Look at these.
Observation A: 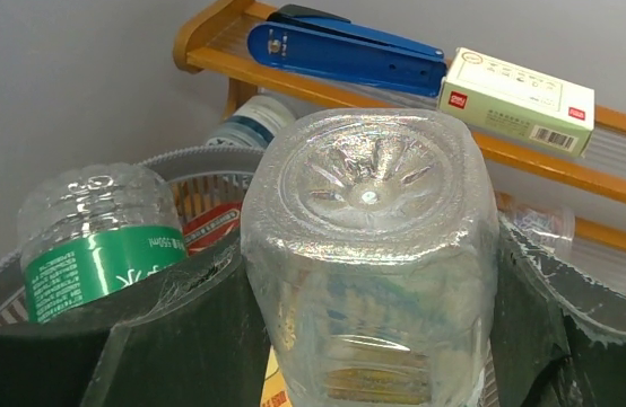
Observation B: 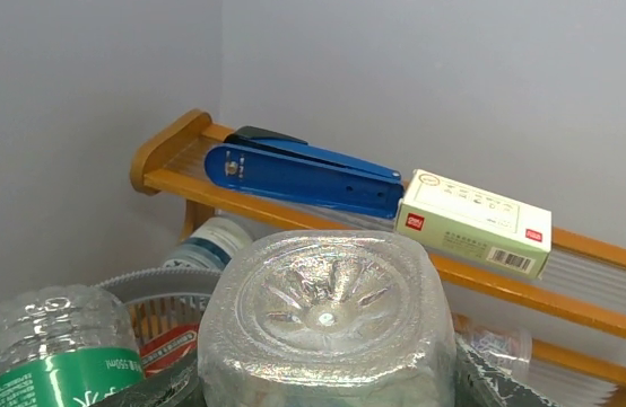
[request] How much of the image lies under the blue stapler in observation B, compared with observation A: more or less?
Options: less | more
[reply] less
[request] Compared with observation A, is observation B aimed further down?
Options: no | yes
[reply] no
